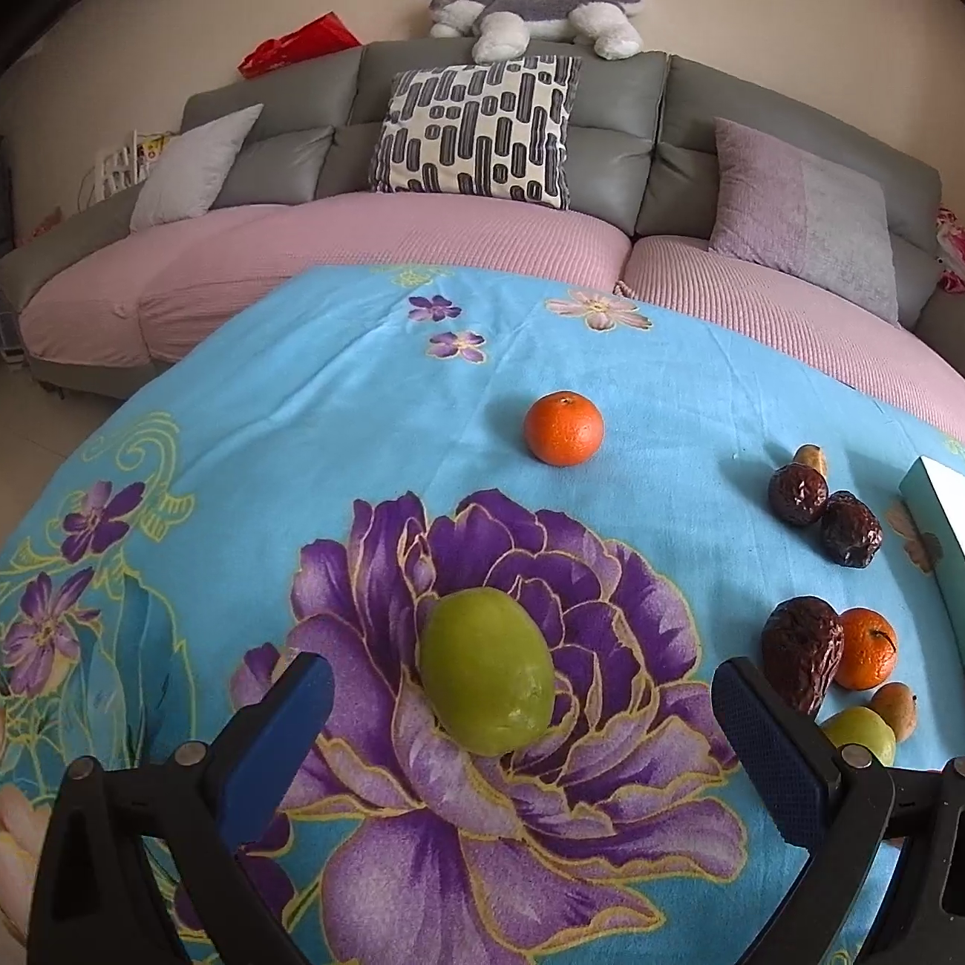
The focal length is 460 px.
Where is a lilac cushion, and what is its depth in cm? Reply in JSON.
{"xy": [793, 212], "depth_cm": 54.9}
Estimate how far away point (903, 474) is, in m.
0.27
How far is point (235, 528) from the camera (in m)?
0.16
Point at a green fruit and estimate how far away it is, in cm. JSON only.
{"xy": [484, 661], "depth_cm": 11.8}
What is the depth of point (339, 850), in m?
0.10
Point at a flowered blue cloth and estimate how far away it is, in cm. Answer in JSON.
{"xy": [332, 470], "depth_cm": 19.3}
